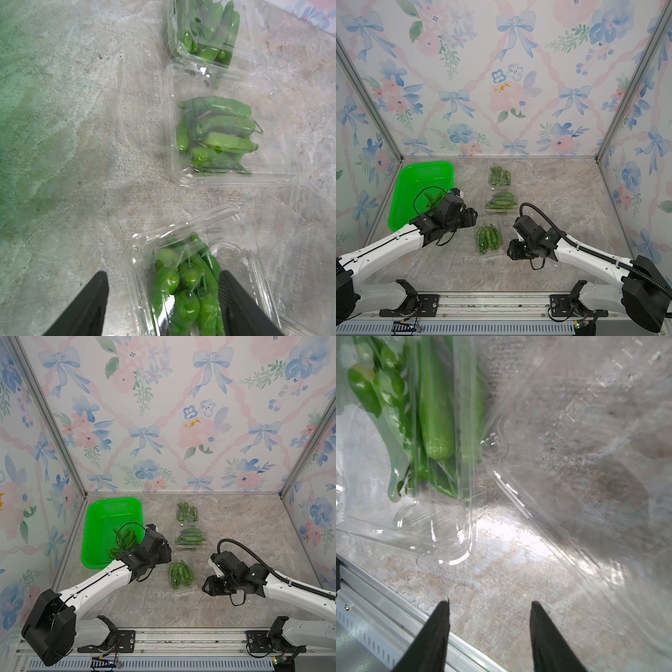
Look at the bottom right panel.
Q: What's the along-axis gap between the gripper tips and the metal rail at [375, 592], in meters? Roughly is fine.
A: 0.12
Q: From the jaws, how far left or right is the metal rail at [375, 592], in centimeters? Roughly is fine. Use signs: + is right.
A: -17
